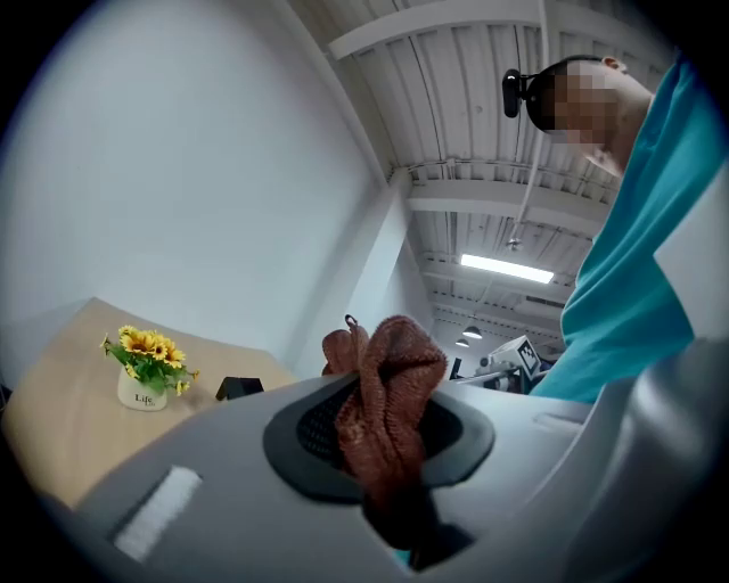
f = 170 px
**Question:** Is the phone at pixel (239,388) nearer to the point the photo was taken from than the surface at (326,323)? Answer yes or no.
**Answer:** Yes

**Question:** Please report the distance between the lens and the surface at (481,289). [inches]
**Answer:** Roughly 136.9 inches from the viewpoint.

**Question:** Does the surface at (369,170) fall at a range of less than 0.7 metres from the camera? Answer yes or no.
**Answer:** No

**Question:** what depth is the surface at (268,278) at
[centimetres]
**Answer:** 90.9 centimetres or so.

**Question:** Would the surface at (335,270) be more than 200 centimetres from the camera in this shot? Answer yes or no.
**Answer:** No

